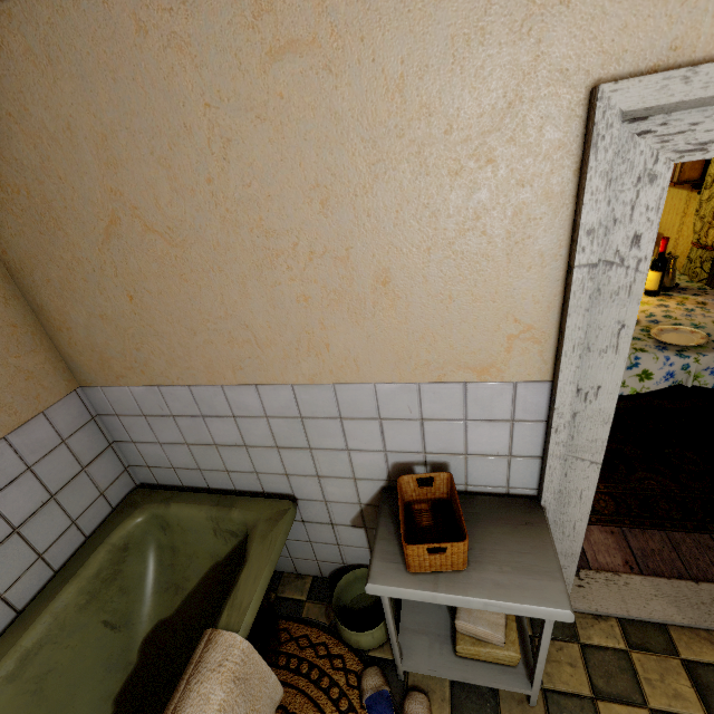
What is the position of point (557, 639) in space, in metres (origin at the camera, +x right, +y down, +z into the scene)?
(1.01, 1.43, 1.80)

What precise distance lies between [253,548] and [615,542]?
6.96ft

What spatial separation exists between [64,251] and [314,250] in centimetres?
104

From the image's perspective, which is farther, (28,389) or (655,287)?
(655,287)

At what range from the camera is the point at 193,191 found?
119cm

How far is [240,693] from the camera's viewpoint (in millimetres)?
1262

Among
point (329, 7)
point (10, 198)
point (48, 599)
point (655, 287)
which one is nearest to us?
point (329, 7)

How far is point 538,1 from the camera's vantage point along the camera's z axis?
0.81m

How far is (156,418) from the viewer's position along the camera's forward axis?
1.82 metres

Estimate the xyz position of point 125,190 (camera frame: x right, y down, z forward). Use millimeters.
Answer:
(-800, -577, 1234)

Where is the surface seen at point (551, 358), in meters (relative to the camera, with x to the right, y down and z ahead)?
(0.67, 0.01, 1.22)

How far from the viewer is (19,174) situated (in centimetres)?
129

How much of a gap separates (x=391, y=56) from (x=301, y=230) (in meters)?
0.52

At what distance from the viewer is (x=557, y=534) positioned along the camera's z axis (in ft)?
5.36

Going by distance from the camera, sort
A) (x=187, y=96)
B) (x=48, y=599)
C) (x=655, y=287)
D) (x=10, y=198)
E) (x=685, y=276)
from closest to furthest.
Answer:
(x=187, y=96) < (x=10, y=198) < (x=48, y=599) < (x=655, y=287) < (x=685, y=276)

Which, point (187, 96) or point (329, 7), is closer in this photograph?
point (329, 7)

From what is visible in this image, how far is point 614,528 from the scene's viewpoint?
2244 mm

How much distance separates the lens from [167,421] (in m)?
1.81

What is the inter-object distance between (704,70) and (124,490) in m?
2.80

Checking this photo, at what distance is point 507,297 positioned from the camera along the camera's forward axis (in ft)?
3.77

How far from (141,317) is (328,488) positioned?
1170 millimetres

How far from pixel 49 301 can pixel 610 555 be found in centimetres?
323

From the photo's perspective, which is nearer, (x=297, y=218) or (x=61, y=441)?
(x=297, y=218)
